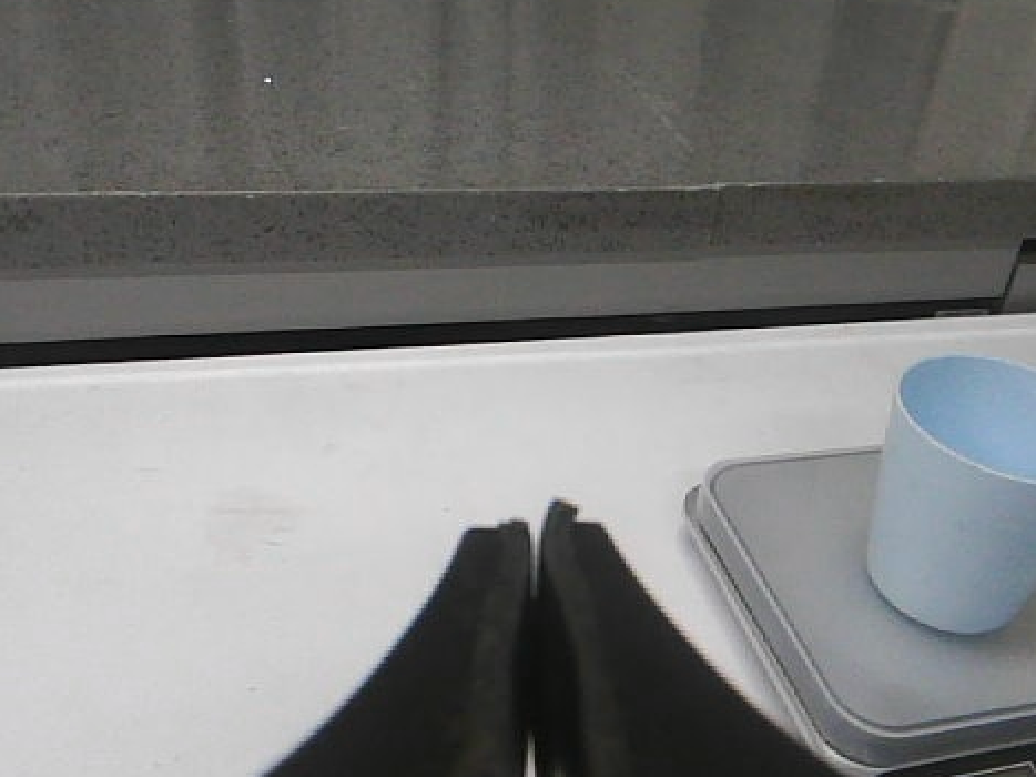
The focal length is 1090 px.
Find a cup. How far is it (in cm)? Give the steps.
Position in the image: (957, 527)
Edge pixels: (956, 631), (1023, 364)
Span in pixels = √((1023 - 956)² + (631 - 364)²) = 275 px
Physical span ≈ 10.0 cm
Depth = focal length × physical span / span in pixels = 1090 × 10.0 / 275 = 39.6 cm
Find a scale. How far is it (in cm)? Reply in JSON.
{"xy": [1034, 738], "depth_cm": 38.5}
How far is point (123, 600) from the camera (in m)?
0.433
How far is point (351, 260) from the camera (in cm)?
56.7
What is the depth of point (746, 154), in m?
0.627
